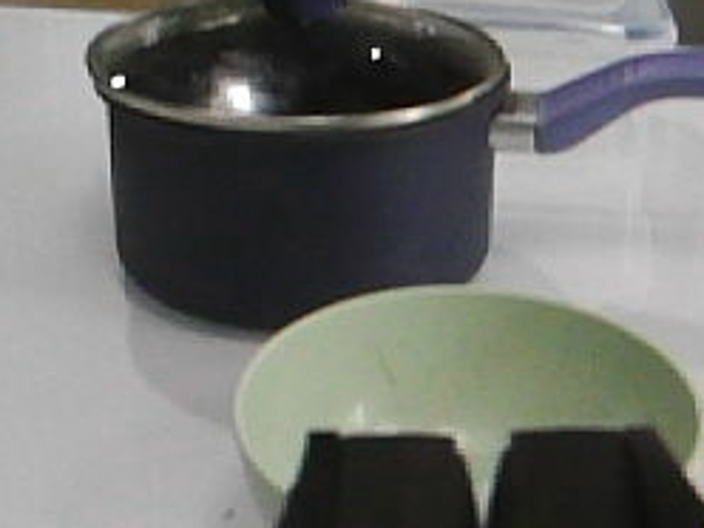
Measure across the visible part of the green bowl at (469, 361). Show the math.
Actual size: about 13.4 cm
Edge pixels: (240, 387), (696, 406)
Size in the image = sqrt((696 - 240)^2 + (406 - 387)^2) = 456 px
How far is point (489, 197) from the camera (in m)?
0.604
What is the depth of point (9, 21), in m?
0.892
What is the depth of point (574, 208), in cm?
67.1
